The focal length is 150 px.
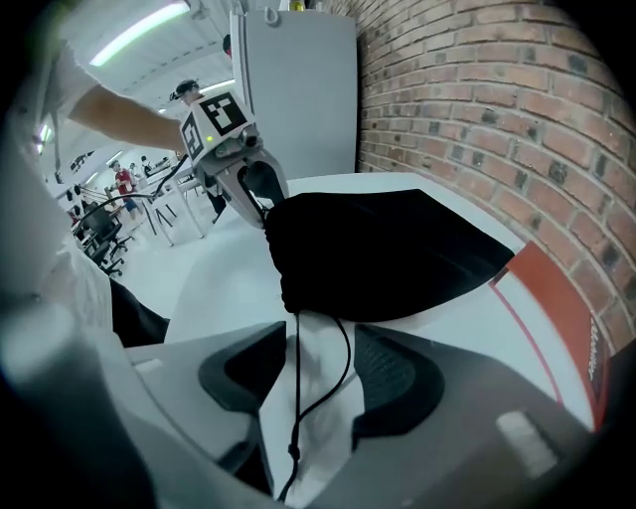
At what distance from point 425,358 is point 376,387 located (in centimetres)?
4.2

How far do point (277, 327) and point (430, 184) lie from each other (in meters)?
0.526

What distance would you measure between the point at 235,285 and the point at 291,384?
0.362 feet

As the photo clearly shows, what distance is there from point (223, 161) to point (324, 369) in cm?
25.2

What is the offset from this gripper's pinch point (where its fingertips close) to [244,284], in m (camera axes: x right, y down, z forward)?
(-0.072, -0.018, 0.039)

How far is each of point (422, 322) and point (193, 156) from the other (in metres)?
0.316

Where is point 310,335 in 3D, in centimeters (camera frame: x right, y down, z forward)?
(-0.8, 6.5, 10.6)

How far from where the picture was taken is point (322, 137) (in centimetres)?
62.2

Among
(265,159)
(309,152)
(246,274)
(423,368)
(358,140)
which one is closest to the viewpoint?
(423,368)

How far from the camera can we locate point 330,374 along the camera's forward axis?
0.278 ft

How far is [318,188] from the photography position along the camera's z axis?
0.343m

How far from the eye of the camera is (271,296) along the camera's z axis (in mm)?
135

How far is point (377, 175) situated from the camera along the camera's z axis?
16.56 inches

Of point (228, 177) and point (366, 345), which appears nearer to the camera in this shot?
point (366, 345)

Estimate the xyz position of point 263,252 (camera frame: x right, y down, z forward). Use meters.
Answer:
(-0.072, 0.000, 0.184)

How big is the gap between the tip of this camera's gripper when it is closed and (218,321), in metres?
0.088

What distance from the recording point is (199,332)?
10.5 cm

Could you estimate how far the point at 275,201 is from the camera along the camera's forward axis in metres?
0.246

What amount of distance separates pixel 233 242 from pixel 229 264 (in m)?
0.049

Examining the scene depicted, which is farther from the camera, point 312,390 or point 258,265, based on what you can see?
point 258,265

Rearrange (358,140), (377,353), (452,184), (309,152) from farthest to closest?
1. (358,140)
2. (309,152)
3. (452,184)
4. (377,353)

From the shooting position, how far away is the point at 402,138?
0.455 m

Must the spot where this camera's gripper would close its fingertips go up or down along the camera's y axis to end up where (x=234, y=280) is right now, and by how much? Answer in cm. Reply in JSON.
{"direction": "up", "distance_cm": 2.1}

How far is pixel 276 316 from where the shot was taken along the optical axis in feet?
0.391

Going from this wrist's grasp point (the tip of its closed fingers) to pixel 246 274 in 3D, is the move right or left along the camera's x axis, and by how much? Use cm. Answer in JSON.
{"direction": "left", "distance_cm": 7.5}

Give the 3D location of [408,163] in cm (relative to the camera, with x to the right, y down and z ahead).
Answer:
(33.5, -33.5, 47.4)
